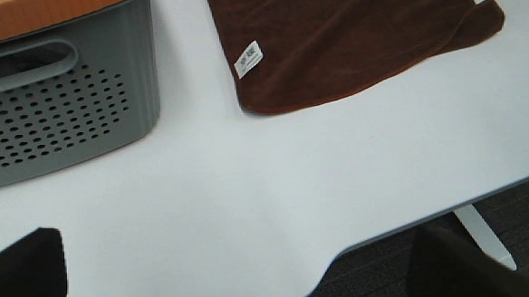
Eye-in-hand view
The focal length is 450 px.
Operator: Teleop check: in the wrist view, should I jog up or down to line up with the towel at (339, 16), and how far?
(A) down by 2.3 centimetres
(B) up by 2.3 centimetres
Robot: (B) up by 2.3 centimetres
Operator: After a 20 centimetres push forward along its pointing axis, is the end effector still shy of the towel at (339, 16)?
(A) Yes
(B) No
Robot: (A) Yes
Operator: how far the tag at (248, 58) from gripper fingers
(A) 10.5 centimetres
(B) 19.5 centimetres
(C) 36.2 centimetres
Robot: (C) 36.2 centimetres
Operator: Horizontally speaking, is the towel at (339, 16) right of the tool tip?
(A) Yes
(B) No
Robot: (A) Yes
